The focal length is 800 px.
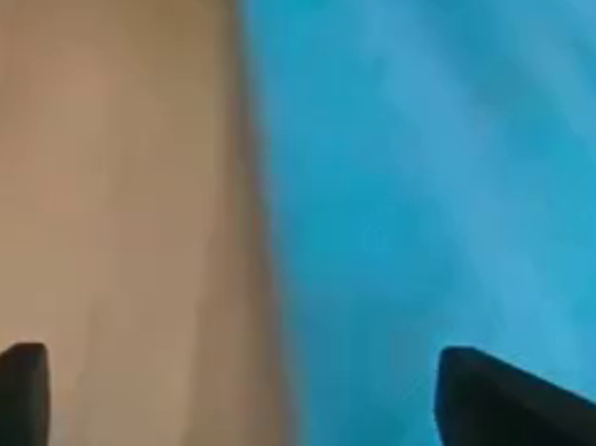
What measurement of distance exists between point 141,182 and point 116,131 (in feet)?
0.036

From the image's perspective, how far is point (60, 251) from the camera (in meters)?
0.127

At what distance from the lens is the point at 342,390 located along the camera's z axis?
0.149 metres

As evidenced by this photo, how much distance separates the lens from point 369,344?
15.6 cm

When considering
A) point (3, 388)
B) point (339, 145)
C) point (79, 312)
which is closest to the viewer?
point (3, 388)

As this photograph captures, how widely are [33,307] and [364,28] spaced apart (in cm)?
10.5

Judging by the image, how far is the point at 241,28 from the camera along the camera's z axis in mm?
176

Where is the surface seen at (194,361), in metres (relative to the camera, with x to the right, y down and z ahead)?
(-0.018, 0.024, 0.135)

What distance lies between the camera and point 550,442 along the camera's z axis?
8.2 cm

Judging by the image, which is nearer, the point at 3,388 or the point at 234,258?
the point at 3,388

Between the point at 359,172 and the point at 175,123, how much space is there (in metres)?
0.041

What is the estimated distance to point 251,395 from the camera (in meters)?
0.140

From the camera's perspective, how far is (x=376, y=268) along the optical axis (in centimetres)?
16.4

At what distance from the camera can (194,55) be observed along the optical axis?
16.5cm

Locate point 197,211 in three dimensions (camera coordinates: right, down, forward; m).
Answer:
(-0.019, -0.002, 0.148)

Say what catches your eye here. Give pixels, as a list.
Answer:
- towel (474, 189)

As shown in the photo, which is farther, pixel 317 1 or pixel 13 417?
pixel 317 1

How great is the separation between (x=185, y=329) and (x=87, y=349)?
1.9 centimetres
